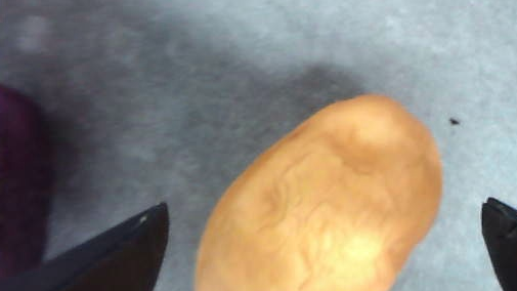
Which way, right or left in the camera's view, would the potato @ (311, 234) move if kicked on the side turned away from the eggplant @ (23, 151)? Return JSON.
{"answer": "left"}
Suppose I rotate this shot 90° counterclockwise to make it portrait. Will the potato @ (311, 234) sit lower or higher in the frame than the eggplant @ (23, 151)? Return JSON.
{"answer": "higher"}
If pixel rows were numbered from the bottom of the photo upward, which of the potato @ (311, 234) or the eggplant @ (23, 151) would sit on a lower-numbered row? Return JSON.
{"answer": "the potato"}
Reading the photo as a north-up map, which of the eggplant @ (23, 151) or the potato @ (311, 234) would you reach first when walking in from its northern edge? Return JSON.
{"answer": "the eggplant"}
